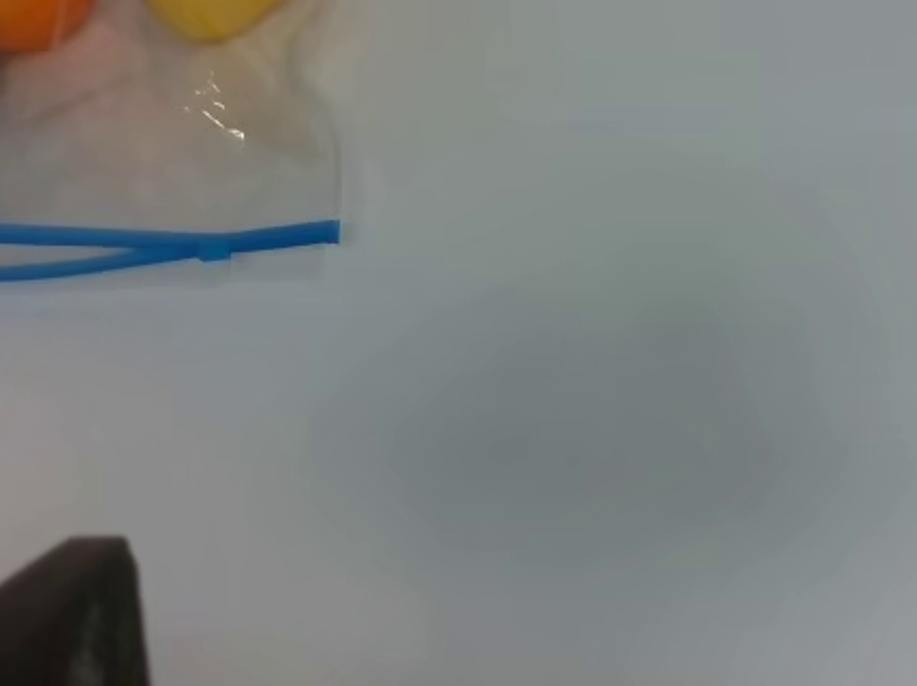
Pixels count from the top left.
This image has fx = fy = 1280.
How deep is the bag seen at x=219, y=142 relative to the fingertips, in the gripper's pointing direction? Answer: 16.4 inches
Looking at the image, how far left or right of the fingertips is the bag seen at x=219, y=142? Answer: 5.9 inches to the left
